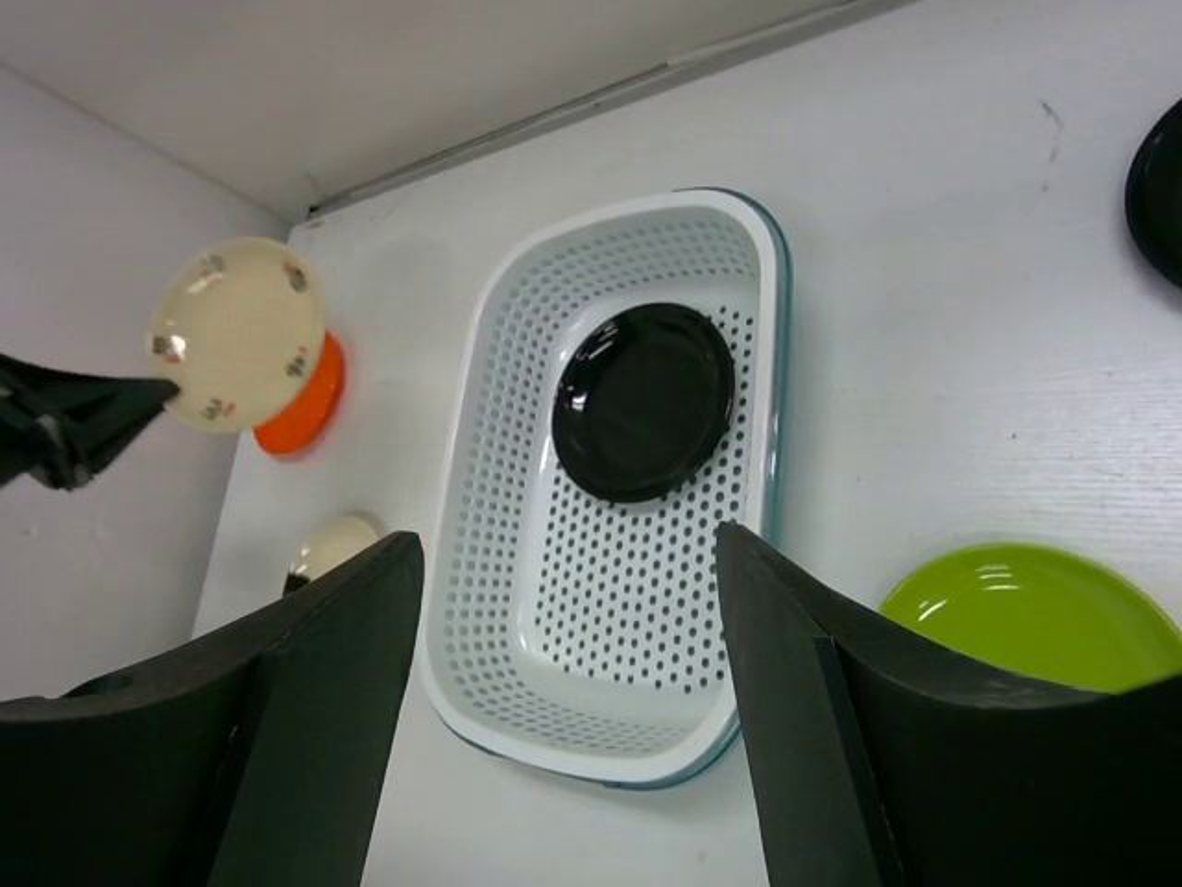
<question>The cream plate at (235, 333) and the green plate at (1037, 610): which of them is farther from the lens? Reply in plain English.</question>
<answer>The cream plate.</answer>
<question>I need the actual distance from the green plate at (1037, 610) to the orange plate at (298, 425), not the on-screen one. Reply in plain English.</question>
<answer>Looks like 69.4 centimetres.</answer>
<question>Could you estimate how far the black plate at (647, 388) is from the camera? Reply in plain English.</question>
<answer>The black plate at (647, 388) sits about 52.3 centimetres away.</answer>
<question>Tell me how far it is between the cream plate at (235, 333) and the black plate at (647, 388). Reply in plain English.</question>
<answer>~31.2 centimetres</answer>
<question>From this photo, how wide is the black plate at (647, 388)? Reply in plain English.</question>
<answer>The black plate at (647, 388): about 14.5 centimetres.</answer>
